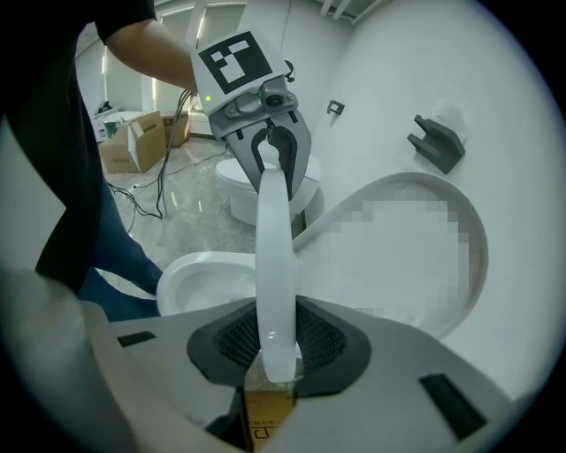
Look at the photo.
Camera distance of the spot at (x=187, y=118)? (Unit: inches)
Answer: approximately 62.4 in
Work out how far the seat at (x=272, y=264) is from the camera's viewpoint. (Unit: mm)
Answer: approximately 89 mm
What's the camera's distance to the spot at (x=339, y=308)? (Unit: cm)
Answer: approximately 7.8 cm
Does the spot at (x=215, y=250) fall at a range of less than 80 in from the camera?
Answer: yes
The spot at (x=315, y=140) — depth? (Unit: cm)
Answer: approximately 148.6 cm
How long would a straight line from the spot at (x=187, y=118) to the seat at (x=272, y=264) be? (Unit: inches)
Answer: approximately 113.7 in
